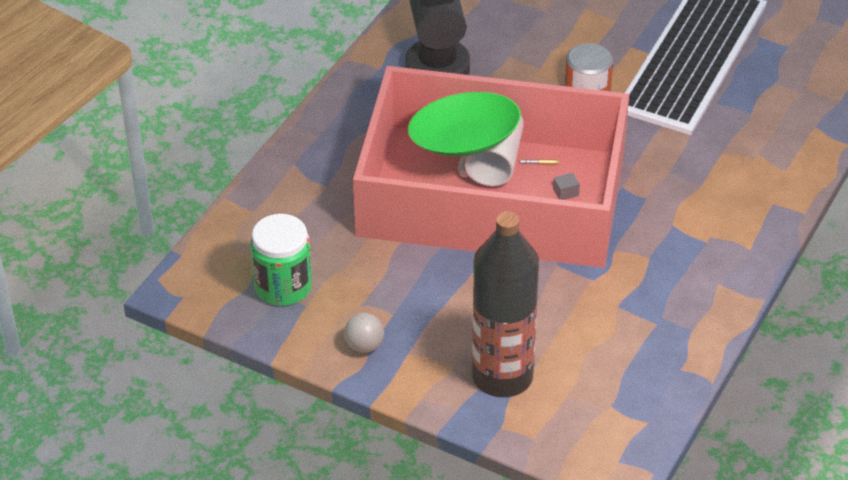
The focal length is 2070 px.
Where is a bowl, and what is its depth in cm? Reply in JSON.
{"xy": [464, 123], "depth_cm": 319.2}
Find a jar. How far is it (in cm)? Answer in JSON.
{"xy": [281, 259], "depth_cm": 297.3}
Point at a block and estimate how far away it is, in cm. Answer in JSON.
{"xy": [566, 186], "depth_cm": 317.6}
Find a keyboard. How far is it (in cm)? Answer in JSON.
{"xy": [691, 61], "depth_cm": 339.7}
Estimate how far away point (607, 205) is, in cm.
301.6
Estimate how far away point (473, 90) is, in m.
3.23
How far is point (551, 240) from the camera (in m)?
3.07
